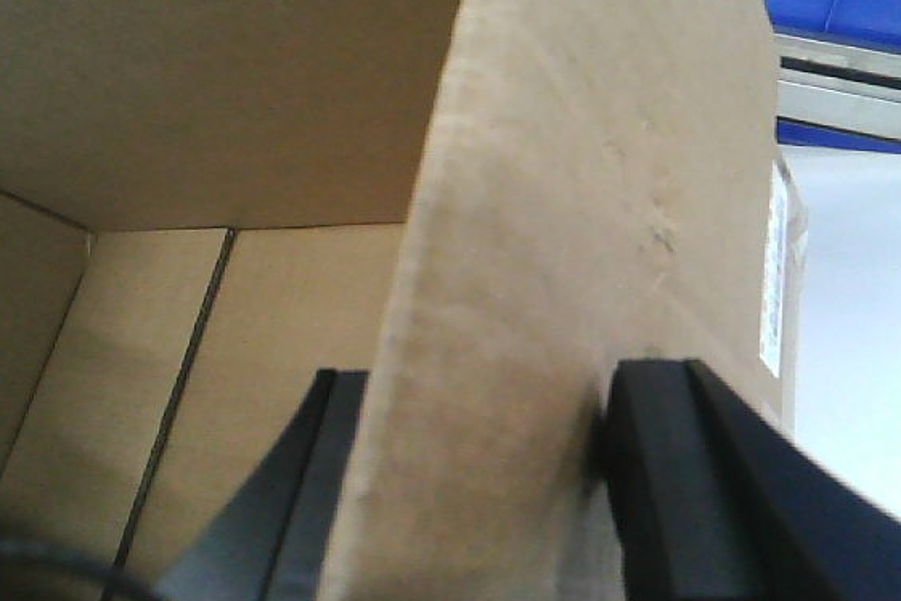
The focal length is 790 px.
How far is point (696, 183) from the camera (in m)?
0.153
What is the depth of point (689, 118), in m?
0.150
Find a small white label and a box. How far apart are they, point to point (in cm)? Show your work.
Small white label: pixel (776, 254), depth: about 24.0 cm
Box: pixel (251, 37), depth: about 21.8 cm
Gap across the image: about 16.4 cm
Depth gap = 24.0 - 21.8 = 2.2 cm
Distance = sqrt(gap across the image^2 + depth gap^2) = sqrt(16.4^2 + 2.2^2) = 16.5 cm
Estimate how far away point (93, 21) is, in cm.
24.3
